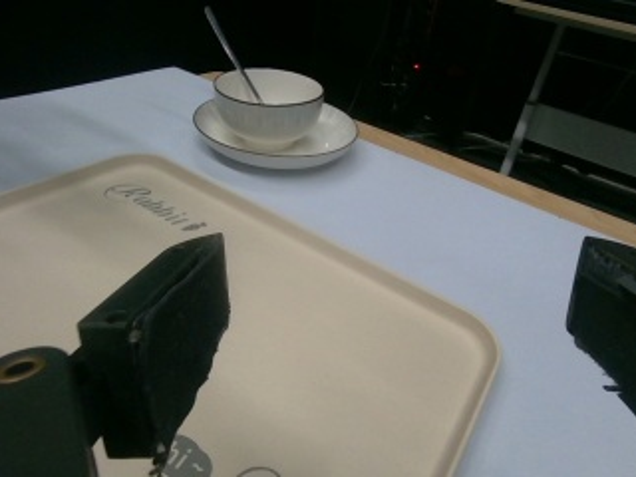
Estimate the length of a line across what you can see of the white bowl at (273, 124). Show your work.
True size ≈ 10.1 cm
Edges: (219, 110), (320, 110)
Size in the image = 320 − 219 = 101 px
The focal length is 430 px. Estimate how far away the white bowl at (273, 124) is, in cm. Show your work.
Depth = focal length × true size / size in the image = 430 × 10.1 / 101 = 43.0 cm
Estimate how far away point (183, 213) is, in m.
0.37
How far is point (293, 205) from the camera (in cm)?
40.7
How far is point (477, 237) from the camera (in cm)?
40.8
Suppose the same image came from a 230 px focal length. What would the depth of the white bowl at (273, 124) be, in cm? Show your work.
Depth = focal length × true size / size in the image = 230 × 10.1 / 101 = 23.0 cm
